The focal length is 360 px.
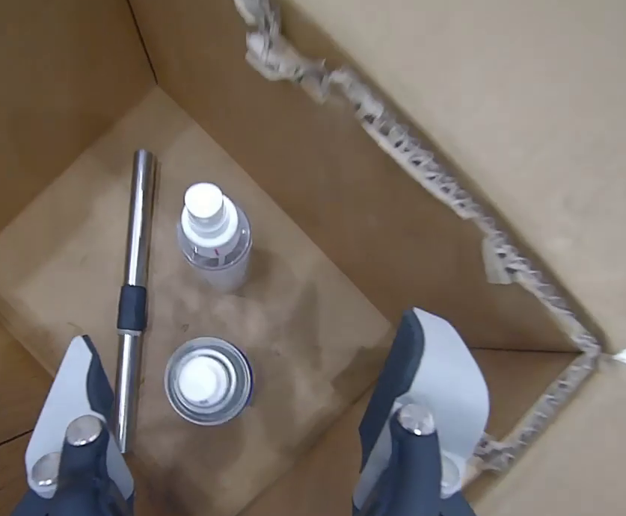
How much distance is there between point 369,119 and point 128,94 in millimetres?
219

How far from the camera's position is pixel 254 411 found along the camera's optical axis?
0.252m

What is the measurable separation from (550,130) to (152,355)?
25.6 cm

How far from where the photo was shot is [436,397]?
83 mm

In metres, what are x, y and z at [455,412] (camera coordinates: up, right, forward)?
(-0.035, 0.032, 0.082)

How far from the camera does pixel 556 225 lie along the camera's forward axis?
0.135 meters

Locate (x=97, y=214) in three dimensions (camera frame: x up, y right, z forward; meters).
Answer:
(0.033, -0.165, 0.260)

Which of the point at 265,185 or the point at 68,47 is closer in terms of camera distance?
the point at 68,47

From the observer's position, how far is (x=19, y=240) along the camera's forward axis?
0.247 meters

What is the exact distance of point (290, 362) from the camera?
26.2 centimetres

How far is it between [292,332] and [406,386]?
0.186 metres

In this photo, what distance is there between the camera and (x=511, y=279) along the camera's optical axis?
14.0 centimetres

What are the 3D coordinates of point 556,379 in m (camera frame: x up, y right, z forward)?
(-0.046, 0.091, 0.141)

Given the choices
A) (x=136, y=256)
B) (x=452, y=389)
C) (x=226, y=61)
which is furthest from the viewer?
(x=136, y=256)

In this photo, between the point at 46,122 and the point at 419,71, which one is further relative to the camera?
the point at 46,122

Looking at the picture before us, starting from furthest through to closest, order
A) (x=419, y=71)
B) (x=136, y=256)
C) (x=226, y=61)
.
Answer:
1. (x=136, y=256)
2. (x=226, y=61)
3. (x=419, y=71)

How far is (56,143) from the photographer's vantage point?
241 mm

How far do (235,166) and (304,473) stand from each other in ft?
0.747

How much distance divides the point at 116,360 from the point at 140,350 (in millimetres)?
20

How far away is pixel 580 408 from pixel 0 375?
296 millimetres

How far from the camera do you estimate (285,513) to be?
198 millimetres

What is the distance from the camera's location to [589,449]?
12.8 centimetres

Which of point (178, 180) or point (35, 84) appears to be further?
point (178, 180)
